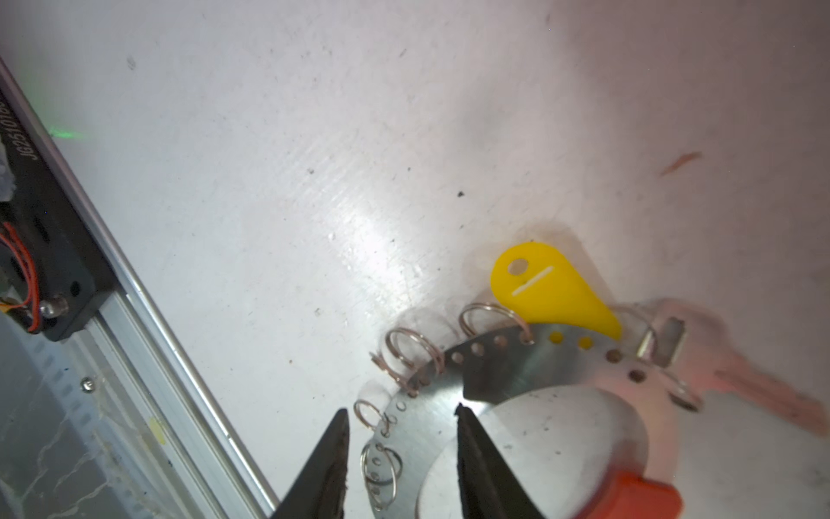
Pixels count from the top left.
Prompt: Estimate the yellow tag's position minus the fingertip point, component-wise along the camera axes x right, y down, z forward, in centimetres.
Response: (4.8, -4.1, -0.6)

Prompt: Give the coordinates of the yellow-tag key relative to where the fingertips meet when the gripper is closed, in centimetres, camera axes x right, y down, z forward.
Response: (9.7, -2.2, -0.8)

